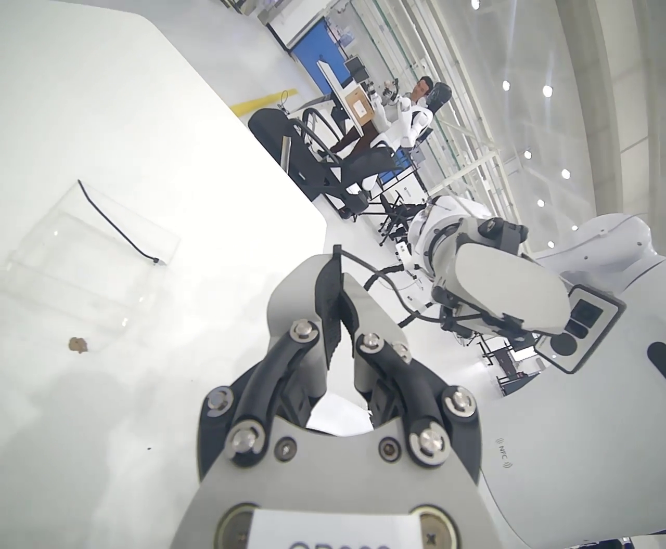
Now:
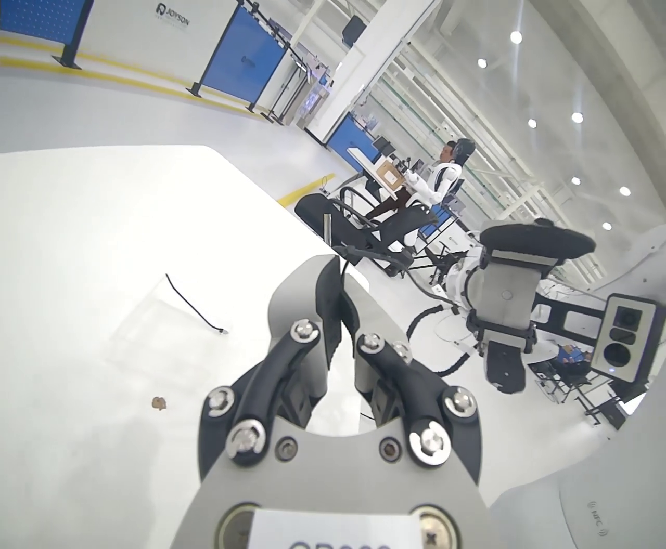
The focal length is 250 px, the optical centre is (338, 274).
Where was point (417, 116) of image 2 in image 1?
[397, 44]
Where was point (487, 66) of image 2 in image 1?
[479, 9]
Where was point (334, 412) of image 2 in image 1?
hidden
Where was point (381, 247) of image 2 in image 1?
[340, 188]
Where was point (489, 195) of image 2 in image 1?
[449, 152]
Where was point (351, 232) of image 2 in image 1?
[310, 163]
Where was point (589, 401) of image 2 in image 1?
[487, 346]
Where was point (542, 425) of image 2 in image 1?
[448, 361]
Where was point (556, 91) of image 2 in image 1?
[537, 58]
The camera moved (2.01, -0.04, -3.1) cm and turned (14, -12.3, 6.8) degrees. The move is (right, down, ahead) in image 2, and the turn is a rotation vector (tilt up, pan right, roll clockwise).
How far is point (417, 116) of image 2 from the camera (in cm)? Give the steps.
In image 1: (397, 44)
Lens distortion: too large to triangulate
Depth ≈ 525.7 cm
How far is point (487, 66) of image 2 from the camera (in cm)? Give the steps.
In image 1: (479, 9)
Lens distortion: too large to triangulate
Depth ≈ 426.4 cm
